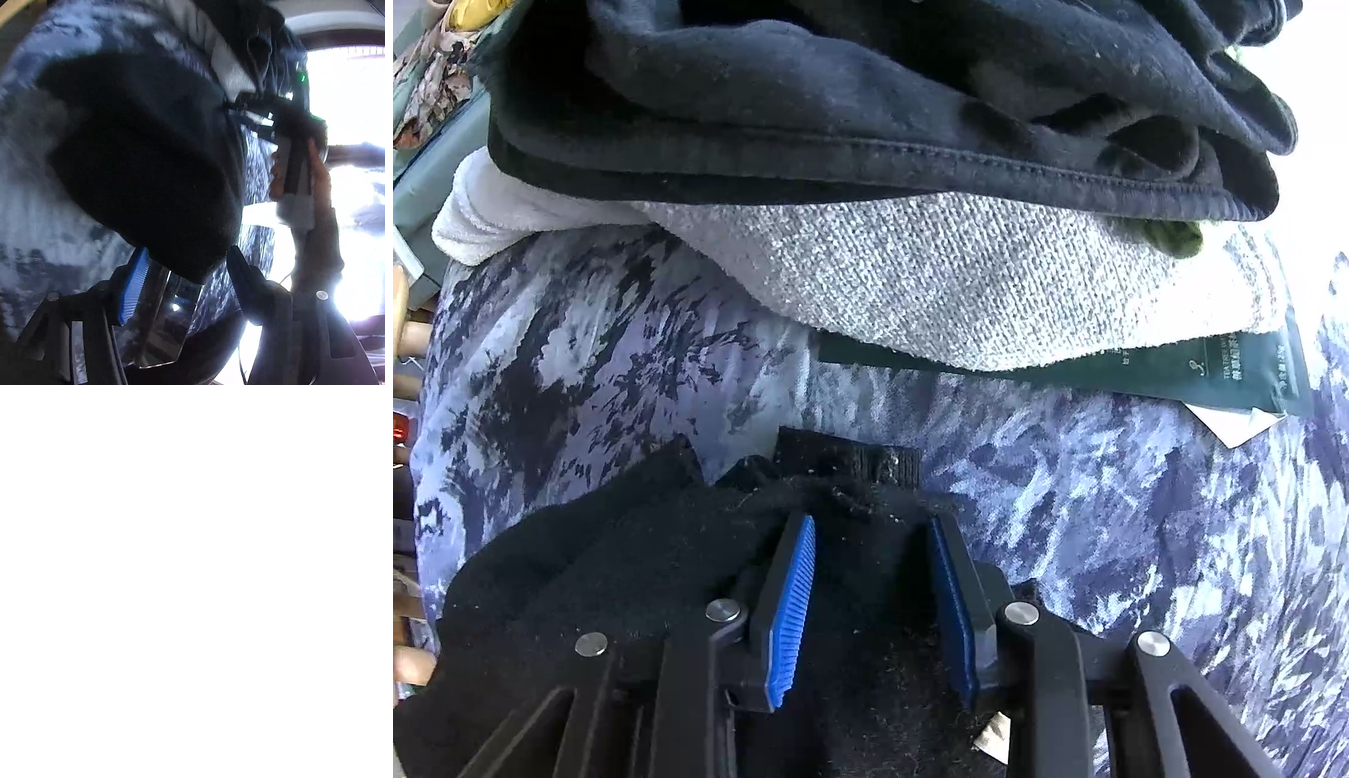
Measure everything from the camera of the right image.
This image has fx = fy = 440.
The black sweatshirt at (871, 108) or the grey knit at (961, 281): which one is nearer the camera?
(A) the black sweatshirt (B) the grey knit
A

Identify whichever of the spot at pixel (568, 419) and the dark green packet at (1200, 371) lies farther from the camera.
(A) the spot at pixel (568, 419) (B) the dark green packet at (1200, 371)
A

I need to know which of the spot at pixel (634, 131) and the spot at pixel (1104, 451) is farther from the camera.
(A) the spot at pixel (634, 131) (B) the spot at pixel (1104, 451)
B

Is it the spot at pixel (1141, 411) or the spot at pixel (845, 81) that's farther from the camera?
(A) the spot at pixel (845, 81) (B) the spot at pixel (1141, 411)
B

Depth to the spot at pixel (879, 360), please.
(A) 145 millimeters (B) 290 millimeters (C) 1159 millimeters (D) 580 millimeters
A

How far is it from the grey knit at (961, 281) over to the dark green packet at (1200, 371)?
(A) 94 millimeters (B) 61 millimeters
A

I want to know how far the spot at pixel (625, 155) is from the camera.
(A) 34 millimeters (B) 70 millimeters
B

